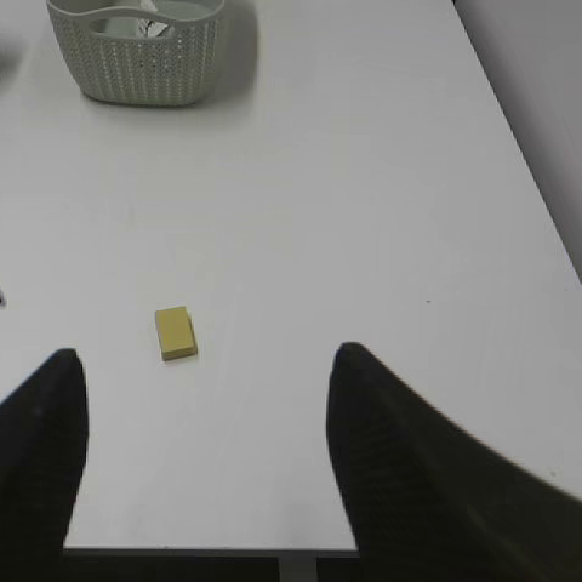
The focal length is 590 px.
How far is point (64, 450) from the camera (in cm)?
10.2
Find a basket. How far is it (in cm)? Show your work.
Location: (124, 67)
Edges: (63, 53), (223, 53)
Size in pixels = 223 - 63 = 160 px
True size: about 13.3 cm
Distance from the camera = focal length * true size / size in pixels = 590 * 13.3 / 160 = 49.0 cm
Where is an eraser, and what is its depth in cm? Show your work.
Location: (172, 321)
Edges: (171, 308), (180, 357)
Size in pixels = sqrt((180 - 171)^2 + (357 - 308)^2) = 50 px
True size: about 3.3 cm
Distance from the camera = focal length * true size / size in pixels = 590 * 3.3 / 50 = 38.9 cm
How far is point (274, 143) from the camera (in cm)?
50.3
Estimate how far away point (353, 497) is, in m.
0.107
